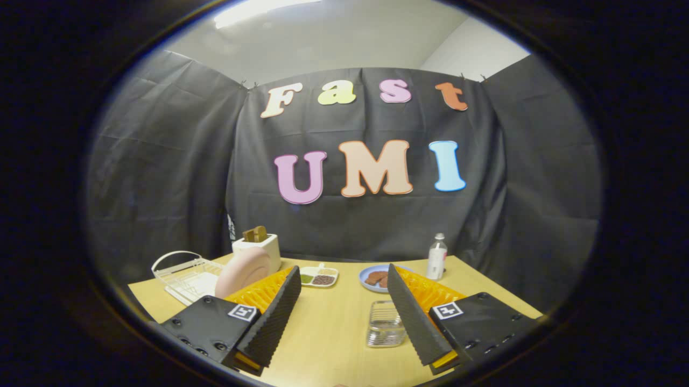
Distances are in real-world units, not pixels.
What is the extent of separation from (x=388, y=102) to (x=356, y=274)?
3.351 feet

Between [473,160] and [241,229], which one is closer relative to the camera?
[473,160]

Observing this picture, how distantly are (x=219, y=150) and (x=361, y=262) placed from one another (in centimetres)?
114.5

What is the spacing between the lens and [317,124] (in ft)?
2.943

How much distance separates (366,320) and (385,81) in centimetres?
133.1

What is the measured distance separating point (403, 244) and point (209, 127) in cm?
138.4

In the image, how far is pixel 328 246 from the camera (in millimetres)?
893

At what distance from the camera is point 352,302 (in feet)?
1.378

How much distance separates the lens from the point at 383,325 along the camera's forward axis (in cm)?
27.8

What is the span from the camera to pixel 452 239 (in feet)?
2.440

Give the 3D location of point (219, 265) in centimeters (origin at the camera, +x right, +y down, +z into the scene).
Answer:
(-54.2, 31.3, 53.9)

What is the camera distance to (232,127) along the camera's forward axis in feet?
3.008

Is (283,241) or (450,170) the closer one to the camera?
(450,170)

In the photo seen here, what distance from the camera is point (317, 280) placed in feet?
1.771

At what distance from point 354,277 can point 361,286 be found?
3.17 inches

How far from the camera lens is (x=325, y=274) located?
589mm

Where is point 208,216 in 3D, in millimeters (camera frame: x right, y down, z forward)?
(-818, 105, 783)

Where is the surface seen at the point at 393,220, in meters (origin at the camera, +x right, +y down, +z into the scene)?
(0.216, 0.112, 0.840)

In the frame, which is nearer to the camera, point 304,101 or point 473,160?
point 473,160

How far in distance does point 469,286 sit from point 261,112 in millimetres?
1497

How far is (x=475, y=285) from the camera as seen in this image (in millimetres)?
388
